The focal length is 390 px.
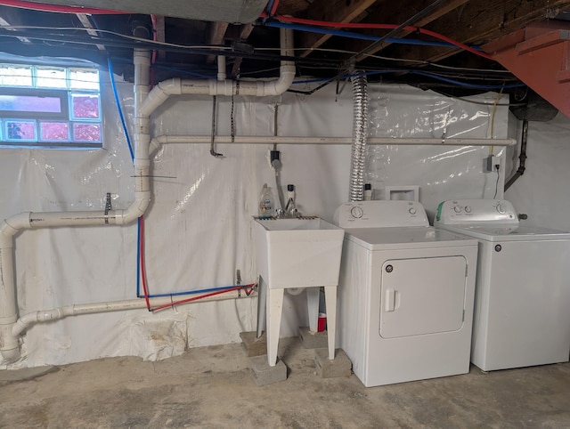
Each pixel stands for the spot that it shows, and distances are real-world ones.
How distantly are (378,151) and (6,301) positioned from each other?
2787 mm

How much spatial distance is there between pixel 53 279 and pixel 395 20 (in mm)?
2657

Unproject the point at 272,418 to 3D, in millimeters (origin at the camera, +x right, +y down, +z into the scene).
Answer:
(-63, 1074, 2039)

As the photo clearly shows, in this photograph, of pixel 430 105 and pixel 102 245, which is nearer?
pixel 102 245

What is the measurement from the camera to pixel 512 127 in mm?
3543

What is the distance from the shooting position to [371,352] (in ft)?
7.48

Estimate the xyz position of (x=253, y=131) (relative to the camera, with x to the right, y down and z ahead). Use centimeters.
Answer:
(-23, -61, 282)

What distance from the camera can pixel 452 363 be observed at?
8.00 ft

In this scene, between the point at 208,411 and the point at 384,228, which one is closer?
the point at 208,411

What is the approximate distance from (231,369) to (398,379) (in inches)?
41.5

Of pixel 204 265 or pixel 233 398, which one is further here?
pixel 204 265

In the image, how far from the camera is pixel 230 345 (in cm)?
286

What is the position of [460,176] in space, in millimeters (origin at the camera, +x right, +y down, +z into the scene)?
(1491, -322, 3307)

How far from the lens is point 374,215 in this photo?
278cm

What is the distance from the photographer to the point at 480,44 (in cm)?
233

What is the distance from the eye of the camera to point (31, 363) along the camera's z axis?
101 inches

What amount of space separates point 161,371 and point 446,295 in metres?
1.86

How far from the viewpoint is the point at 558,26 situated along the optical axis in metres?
2.10

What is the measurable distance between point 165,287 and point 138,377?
602 millimetres

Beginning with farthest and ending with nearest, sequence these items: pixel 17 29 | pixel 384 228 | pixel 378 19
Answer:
pixel 384 228
pixel 378 19
pixel 17 29

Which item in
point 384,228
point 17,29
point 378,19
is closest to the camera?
point 17,29

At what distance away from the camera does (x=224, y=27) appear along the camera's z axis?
196 cm

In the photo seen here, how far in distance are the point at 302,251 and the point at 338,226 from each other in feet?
1.75
